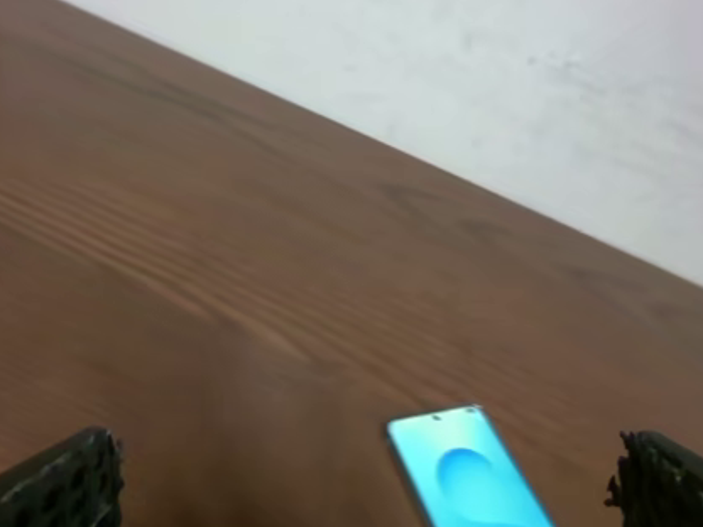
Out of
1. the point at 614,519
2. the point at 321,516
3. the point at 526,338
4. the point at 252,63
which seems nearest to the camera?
the point at 321,516

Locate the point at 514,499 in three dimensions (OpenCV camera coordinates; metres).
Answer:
(0.086, 0.124, 0.285)

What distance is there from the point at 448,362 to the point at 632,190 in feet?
1.16

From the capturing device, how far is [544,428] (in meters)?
0.35

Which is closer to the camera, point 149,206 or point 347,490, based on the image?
point 347,490

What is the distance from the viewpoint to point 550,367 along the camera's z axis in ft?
1.31

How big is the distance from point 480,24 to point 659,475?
53.1cm

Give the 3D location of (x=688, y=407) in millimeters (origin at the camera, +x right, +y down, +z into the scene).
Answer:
(264, 113, 418)

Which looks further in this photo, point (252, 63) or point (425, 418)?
point (252, 63)

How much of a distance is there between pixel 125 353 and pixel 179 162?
20.0cm

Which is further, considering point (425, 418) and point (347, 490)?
point (425, 418)

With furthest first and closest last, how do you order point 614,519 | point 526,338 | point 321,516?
point 526,338
point 614,519
point 321,516

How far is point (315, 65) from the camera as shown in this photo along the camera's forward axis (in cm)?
58.9

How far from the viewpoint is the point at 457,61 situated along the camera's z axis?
0.56 metres

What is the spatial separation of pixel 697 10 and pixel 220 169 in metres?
0.45

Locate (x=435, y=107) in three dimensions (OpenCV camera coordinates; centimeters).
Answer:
(8.9, -16.6, 58.2)

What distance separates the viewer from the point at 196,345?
0.30m

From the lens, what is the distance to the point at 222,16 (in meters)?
0.58

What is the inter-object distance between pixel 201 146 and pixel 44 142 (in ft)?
0.39

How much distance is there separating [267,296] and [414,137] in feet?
1.05

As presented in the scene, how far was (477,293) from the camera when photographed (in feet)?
1.45

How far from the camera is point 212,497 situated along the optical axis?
0.24 m

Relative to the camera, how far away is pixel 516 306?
447mm
